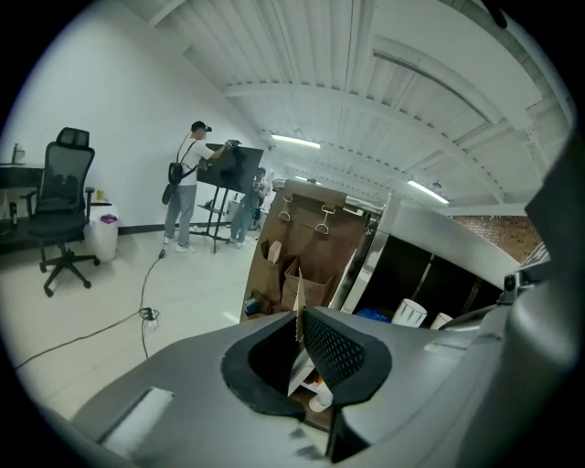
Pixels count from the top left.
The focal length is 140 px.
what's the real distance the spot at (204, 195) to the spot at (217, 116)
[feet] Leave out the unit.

4.9

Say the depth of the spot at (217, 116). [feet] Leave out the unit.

6.0

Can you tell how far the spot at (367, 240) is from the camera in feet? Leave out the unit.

0.9

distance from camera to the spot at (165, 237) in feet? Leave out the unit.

5.0

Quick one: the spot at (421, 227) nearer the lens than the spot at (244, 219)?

Yes.

